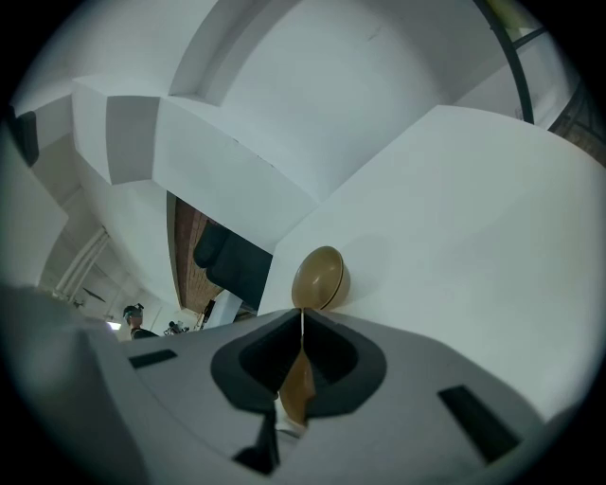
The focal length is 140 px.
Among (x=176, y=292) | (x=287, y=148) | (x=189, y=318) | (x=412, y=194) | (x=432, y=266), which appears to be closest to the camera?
(x=432, y=266)

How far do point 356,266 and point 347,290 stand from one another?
0.049 m

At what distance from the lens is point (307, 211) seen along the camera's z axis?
1.738ft

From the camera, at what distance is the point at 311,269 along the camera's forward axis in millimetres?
272

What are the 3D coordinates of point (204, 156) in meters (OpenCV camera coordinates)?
(-0.344, -0.294, 0.401)

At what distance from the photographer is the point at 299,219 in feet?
1.834

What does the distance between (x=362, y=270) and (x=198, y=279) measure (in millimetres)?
1977

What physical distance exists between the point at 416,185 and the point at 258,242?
2.134ft

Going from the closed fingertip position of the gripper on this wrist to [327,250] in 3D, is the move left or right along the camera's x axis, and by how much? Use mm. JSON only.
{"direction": "right", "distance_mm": 50}

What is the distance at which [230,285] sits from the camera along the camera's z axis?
88.9cm

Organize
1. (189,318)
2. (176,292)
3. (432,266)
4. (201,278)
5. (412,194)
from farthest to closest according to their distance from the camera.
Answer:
(189,318) → (176,292) → (201,278) → (412,194) → (432,266)

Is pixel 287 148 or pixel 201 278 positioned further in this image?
pixel 201 278

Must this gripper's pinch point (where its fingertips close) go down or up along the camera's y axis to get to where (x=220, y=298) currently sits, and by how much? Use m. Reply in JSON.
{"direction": "down", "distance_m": 0.574}

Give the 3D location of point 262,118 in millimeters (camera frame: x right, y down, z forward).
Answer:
(-152, -469, 443)

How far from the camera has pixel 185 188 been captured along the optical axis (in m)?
0.495

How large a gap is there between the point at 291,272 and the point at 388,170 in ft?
1.223

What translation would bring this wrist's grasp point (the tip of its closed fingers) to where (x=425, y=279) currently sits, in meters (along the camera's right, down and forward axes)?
(0.155, -0.006, 0.031)

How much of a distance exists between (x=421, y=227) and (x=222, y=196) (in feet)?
2.032

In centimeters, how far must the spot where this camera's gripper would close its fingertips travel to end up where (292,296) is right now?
15.5

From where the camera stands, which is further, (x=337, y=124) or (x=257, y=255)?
(x=257, y=255)

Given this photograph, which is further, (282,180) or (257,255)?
(257,255)

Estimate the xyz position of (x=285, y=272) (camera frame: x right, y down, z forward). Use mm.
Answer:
(-53, 100, 440)

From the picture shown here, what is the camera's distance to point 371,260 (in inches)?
8.62

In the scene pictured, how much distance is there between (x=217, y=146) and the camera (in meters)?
0.377

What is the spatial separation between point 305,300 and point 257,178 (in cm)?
41.4

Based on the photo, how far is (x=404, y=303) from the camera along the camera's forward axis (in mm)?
144

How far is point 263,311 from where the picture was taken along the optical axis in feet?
1.358
